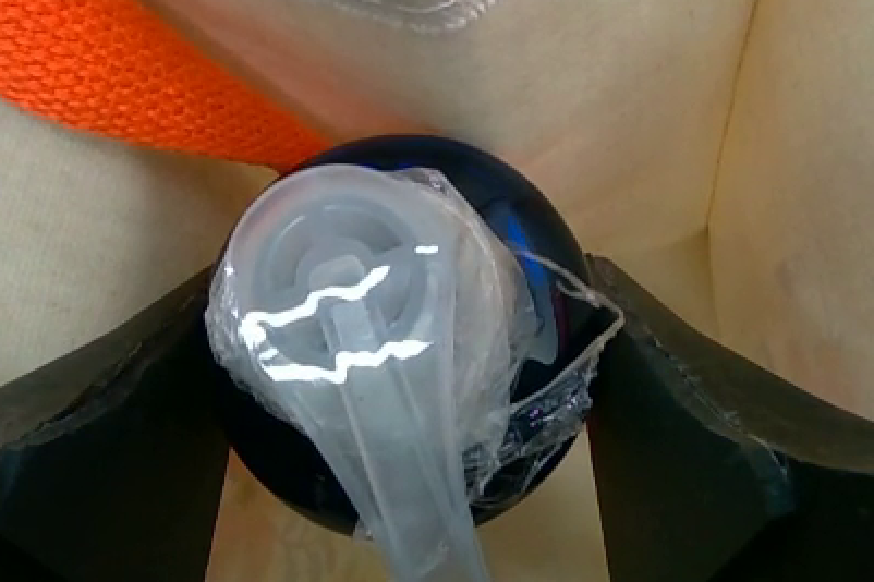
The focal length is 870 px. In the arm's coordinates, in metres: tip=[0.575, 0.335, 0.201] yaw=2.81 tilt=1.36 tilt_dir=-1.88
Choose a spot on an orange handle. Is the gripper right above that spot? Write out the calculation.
Orange handle: pixel (27, 33)
Where the gripper would land: (412, 281)
Offset right in the picture ~ -0.043 m
Offset up in the picture ~ 0.015 m
Picture right, in the arm's axes = (cos(yaw), sin(yaw)) = (cos(2.81), sin(2.81)) = (-0.946, 0.326)
Picture up, in the arm's axes = (-sin(yaw), cos(yaw)) = (-0.326, -0.946)
Move = offset right * picture right + offset up * picture up = -0.043 * (-0.946, 0.326) + 0.015 * (-0.326, -0.946) = (0.036, -0.028) m
New position = tip + move = (0.575, 0.335) + (0.036, -0.028) = (0.611, 0.307) m
Distance to move = sqrt(0.036**2 + (-0.028)**2) = 0.046 m
Lined up (within 0.02 m)? 0.046 >= 0.02, so no
